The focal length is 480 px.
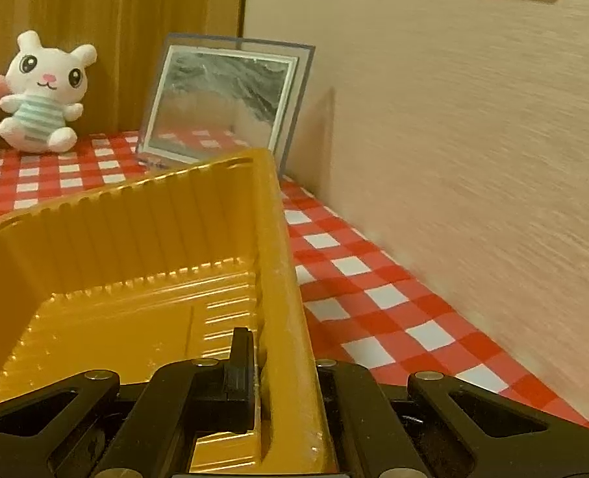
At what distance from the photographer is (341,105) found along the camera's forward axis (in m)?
0.513

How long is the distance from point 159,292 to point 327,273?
164mm

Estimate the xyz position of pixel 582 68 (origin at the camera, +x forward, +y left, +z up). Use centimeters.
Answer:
(24.4, -17.7, 10.1)

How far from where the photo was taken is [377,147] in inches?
18.13

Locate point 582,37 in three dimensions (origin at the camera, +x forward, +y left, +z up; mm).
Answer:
(238, -178, 120)

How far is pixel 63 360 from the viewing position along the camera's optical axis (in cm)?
22.6

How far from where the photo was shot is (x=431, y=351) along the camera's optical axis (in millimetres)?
317

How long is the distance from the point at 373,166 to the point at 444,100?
119 millimetres

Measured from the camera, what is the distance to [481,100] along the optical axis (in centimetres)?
32.9

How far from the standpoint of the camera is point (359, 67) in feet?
1.551

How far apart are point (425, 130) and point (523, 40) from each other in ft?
0.415

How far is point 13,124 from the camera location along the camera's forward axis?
56.4 centimetres

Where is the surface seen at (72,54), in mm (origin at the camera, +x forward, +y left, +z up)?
(624, 325, 272)

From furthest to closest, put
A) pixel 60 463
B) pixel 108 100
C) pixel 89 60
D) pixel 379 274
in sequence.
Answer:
pixel 108 100
pixel 89 60
pixel 379 274
pixel 60 463

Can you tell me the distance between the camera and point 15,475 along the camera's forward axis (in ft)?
0.171

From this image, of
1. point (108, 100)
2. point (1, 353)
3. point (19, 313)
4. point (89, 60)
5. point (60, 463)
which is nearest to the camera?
point (60, 463)

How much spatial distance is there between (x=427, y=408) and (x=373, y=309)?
281 mm

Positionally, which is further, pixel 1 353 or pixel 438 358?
pixel 438 358

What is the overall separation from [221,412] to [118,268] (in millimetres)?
226

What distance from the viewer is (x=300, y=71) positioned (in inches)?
19.28

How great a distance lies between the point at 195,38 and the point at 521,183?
1.398 feet

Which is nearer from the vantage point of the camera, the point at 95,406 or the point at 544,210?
the point at 95,406

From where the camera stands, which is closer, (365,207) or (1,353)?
(1,353)
